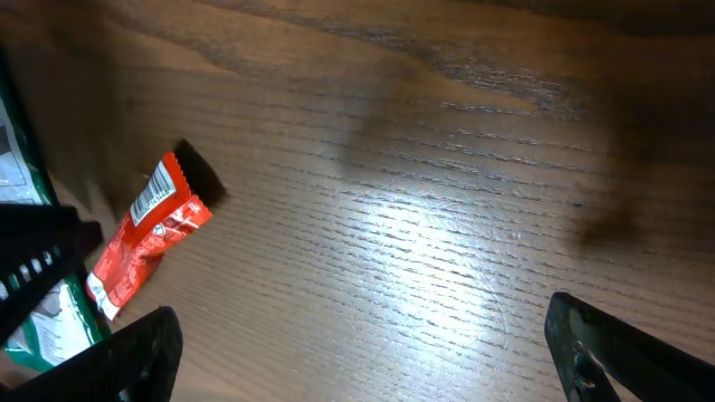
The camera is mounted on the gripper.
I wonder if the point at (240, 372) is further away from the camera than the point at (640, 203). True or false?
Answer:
true
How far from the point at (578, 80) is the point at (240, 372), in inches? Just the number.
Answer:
8.2
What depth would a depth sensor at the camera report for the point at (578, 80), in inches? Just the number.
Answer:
3.6
